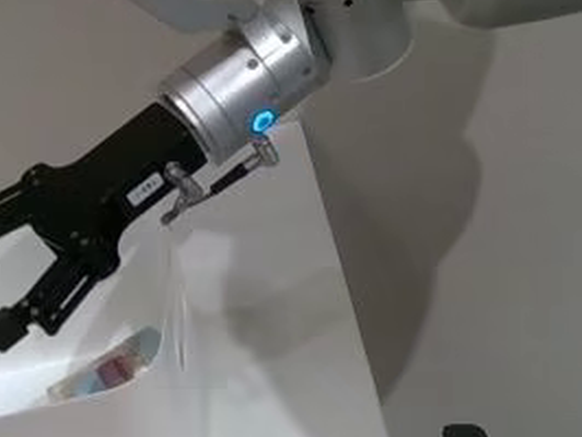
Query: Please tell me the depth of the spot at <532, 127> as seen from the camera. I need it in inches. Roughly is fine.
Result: 39 inches.
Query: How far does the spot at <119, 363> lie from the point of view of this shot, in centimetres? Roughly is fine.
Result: 63 centimetres.
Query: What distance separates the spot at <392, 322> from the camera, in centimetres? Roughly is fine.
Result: 110 centimetres.
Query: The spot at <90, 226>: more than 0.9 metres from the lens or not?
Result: No.
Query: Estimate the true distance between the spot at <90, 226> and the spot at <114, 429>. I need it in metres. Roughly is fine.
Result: 0.11 metres.
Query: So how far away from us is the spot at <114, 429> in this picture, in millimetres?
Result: 446 millimetres.
